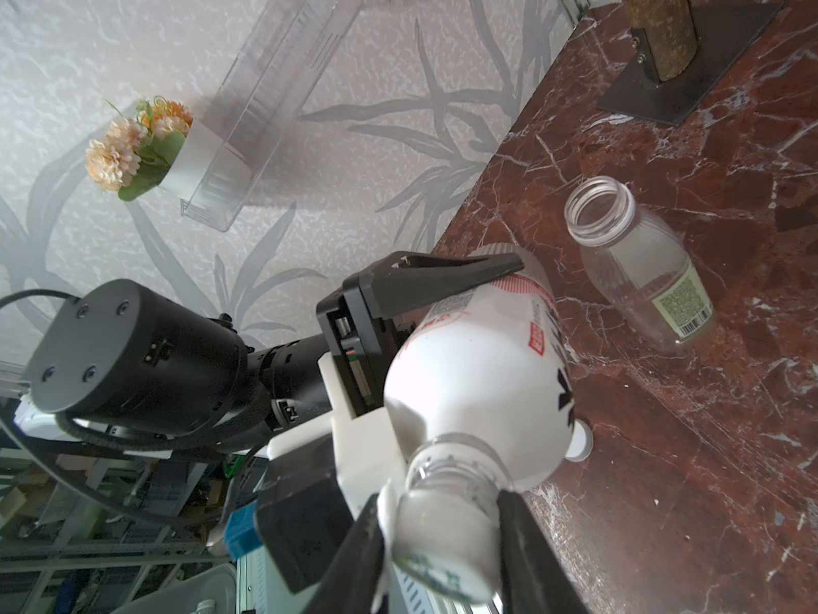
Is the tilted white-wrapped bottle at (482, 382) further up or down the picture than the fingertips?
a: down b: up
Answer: b
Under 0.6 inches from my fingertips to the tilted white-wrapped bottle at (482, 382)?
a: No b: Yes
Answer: a
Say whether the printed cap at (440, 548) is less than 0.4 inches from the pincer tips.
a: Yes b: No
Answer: b
